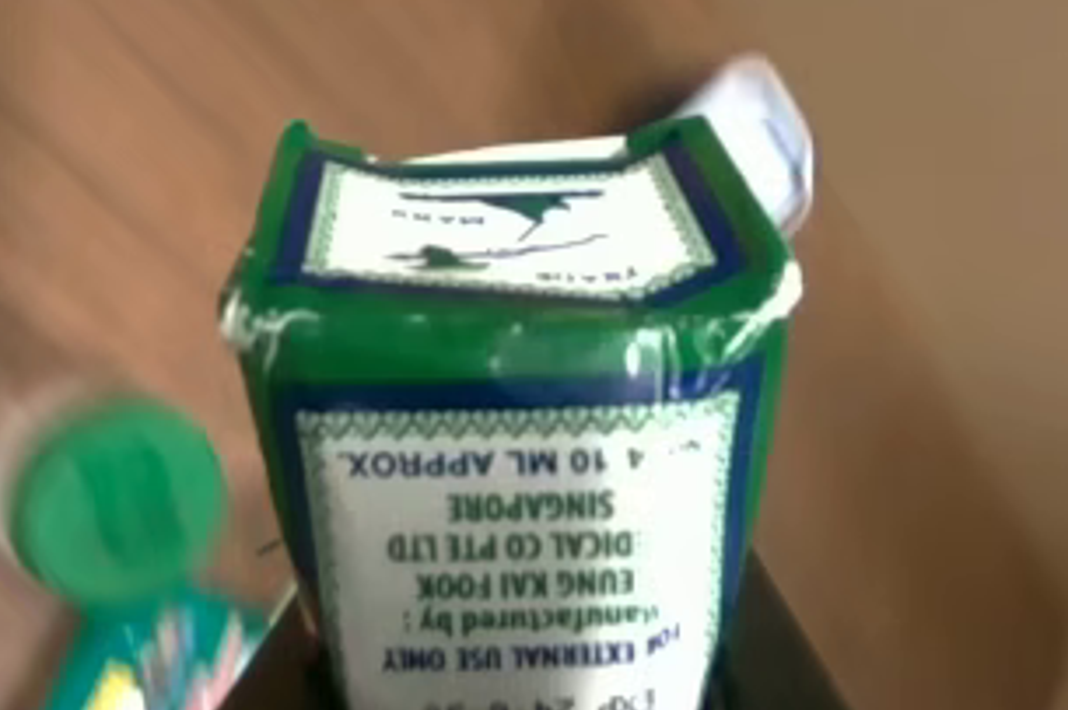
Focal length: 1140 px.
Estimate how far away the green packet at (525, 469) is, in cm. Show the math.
True size: about 2.8 cm
Endpoints: (270, 474), (760, 465)
Size in the image = sqrt((760 - 270)^2 + (474 - 465)^2) = 490 px
Distance = focal length * true size / size in the image = 1140 * 2.8 / 490 = 6.5 cm
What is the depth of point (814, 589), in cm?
77.8
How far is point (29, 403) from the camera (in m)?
0.427
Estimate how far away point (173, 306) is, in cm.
46.6
